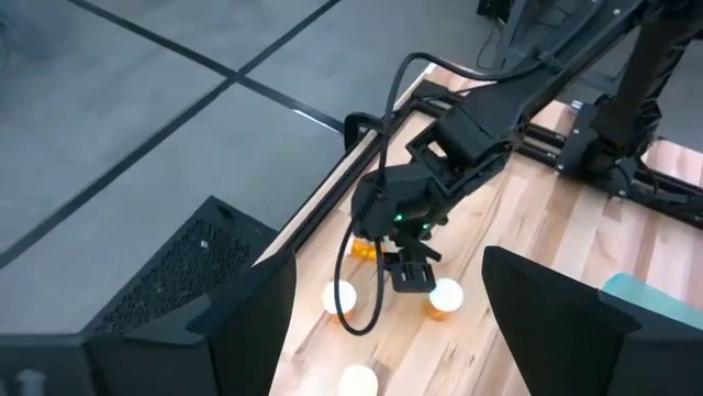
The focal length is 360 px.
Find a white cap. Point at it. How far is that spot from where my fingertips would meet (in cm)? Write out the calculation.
Where the fingertips would meet: at (387, 263), depth ≈ 11.0 cm
White cap: at (447, 293), depth ≈ 47.5 cm
Forward = object depth - fingertip depth = 47.5 - 11.0 = 36.5 cm
Right of the fingertips ≈ 11.4 cm
Down from the fingertips ≈ 10.4 cm
Total distance = sqrt(forward^2 + right^2 + down^2) = sqrt(36.5^2 + 11.4^2 + 10.4^2) = 39.6 cm
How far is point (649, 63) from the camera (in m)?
0.435
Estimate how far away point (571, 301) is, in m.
0.069
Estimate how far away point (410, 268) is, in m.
0.437
